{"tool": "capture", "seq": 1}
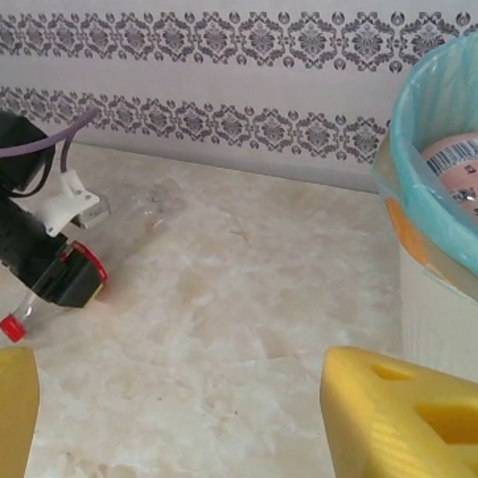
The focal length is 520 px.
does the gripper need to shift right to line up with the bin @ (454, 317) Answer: yep
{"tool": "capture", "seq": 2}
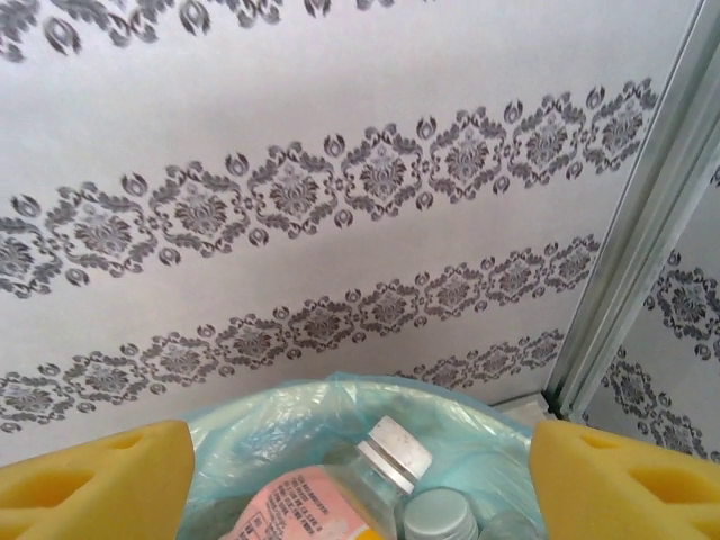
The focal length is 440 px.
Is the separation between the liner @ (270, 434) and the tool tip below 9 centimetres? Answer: nope
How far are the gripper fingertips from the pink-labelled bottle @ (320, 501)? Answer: approximately 10.4 centimetres
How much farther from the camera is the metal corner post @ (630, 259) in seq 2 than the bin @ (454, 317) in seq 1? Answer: 10.4 centimetres
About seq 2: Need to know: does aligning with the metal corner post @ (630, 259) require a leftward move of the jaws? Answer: nope
